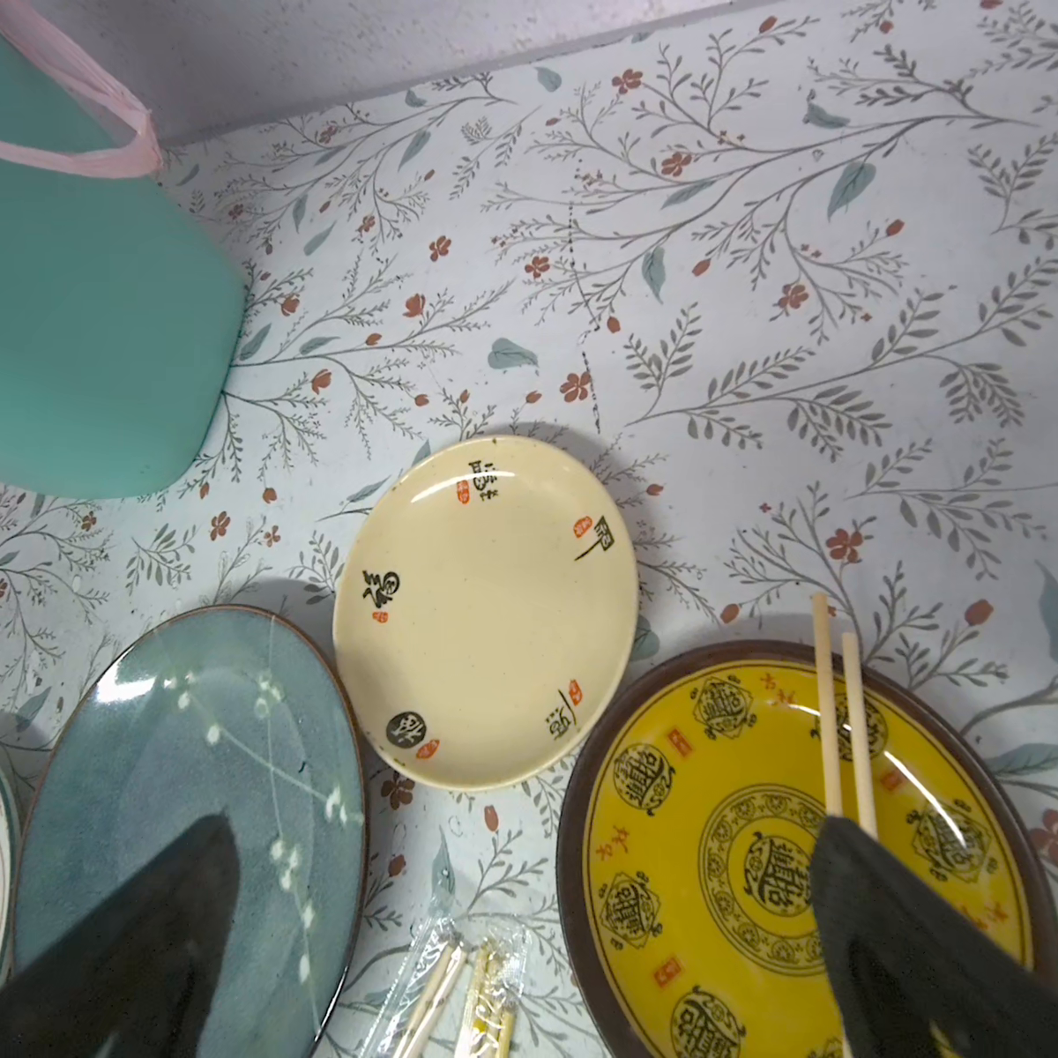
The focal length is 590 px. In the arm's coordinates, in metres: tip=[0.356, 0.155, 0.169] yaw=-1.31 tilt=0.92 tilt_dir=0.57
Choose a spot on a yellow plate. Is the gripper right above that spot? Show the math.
Yellow plate: pixel (650, 824)
Where the gripper would land: (677, 817)
Gap right in the picture ≈ -0.010 m
Gap up in the picture ≈ -0.003 m
Picture right, in the arm's axes = (cos(yaw), sin(yaw)) = (cos(-1.31), sin(-1.31)) = (0.258, -0.966)
Picture up, in the arm's axes = (-sin(yaw), cos(yaw)) = (0.966, 0.258)
Move = gap right × picture right + gap up × picture up = -0.010 × (0.258, -0.966) + (-0.003) × (0.966, 0.258) = (-0.005, 0.009) m
Target = tip + move = (0.356, 0.155) + (-0.005, 0.009) = (0.351, 0.164) m
Distance to move = √((-0.005)² + 0.009²) = 0.010 m
Lined up (within 0.02 m)? 0.010 < 0.02, so yes
